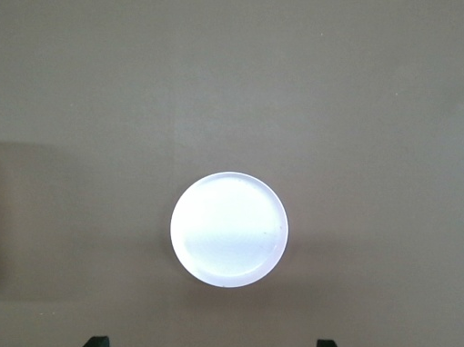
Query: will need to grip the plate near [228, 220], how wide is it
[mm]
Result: 184 mm
